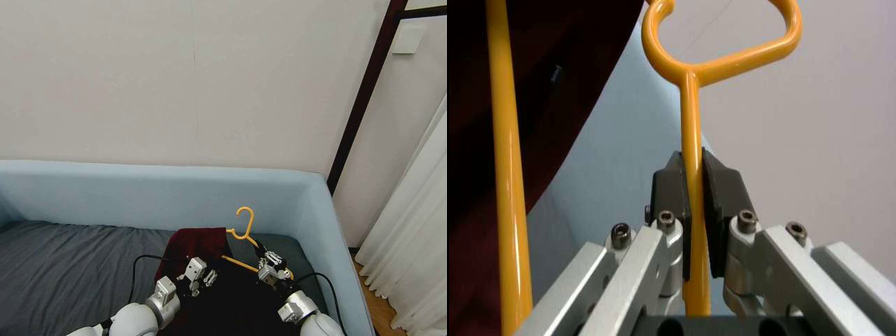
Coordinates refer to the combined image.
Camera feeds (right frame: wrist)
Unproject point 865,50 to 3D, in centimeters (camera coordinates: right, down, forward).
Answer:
(51.0, -23.3, 58.5)

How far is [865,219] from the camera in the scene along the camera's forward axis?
58.9cm

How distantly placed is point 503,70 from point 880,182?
0.789 metres

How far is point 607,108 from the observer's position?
1.850 feet

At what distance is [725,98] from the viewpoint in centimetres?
65.5

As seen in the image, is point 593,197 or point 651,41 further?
point 593,197

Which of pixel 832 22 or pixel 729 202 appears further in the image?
pixel 832 22

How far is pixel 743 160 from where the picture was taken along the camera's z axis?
2.113 feet

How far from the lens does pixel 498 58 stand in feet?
0.384

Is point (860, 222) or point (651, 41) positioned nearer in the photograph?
point (651, 41)

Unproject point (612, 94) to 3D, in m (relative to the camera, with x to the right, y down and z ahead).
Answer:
(-0.142, -0.141, 0.564)

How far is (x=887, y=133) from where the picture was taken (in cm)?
57.7

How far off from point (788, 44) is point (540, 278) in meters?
0.445

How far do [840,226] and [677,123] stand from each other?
48.3 centimetres

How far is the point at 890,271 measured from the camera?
0.579m

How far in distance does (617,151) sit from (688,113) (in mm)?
449

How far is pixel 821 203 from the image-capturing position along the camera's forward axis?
60.8 cm

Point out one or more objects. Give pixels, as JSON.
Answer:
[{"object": "hanger", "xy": [691, 105]}]
